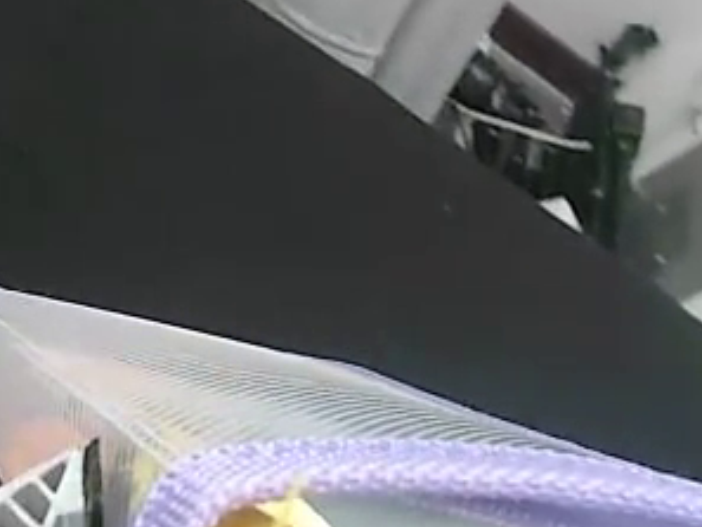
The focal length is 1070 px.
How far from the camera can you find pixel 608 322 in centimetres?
50.2

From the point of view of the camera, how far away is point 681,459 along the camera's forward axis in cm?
48.6

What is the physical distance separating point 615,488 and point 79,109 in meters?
0.303

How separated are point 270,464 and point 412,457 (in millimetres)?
18

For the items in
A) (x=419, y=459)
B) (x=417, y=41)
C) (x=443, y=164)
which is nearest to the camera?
(x=419, y=459)

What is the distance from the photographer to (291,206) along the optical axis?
427 mm

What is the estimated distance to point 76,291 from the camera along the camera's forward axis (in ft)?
1.155

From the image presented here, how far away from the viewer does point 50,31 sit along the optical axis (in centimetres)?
40.0

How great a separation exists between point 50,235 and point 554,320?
230mm

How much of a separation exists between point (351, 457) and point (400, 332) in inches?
12.27

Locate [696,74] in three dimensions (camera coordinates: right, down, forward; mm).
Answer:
(489, -271, 1625)

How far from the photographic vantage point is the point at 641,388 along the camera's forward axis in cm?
49.3

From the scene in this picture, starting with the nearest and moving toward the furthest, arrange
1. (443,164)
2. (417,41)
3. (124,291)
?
(124,291), (443,164), (417,41)

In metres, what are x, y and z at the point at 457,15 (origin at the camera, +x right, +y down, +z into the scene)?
(0.062, -0.148, 0.655)

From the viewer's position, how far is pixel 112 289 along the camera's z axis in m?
0.361

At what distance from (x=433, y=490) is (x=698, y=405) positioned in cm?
41.7

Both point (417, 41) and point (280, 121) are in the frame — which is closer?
point (280, 121)

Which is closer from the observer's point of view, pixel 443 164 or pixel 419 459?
pixel 419 459

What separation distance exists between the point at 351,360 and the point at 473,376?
0.195 feet

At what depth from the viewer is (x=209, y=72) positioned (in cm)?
43.7

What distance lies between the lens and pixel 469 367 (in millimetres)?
440

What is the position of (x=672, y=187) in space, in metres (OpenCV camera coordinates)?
(0.437, -0.104, 1.552)

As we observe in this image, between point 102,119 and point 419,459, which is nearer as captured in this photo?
point 419,459
